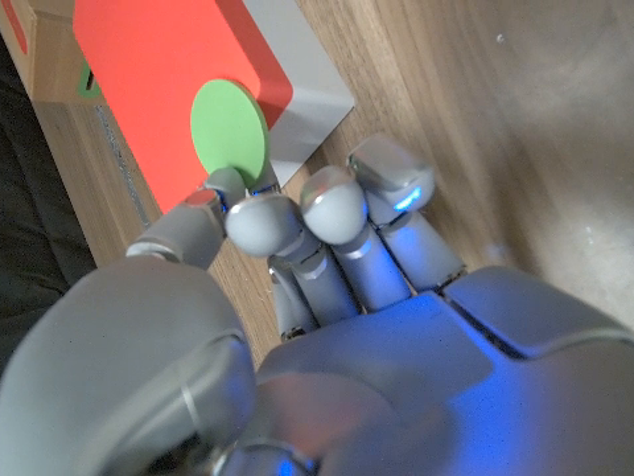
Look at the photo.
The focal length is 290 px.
I'm checking: the point at (468, 369) further than 30 mm from the camera? (Y/N)
Y

Locate the red-and-white box and estimate the distance from the camera (mm).
(165, 79), 165 mm

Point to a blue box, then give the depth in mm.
I can't tell, because I don't see any blue box.

I want to know how far the green coin is from the camera. Use mm. No need to be exact. Use a full sentence.
From the look of it, the green coin is 123 mm from the camera.

the depth at the point at (424, 79) in mm? No need to be exact. Use a full sentence.
The picture puts the point at (424, 79) at a depth of 157 mm.

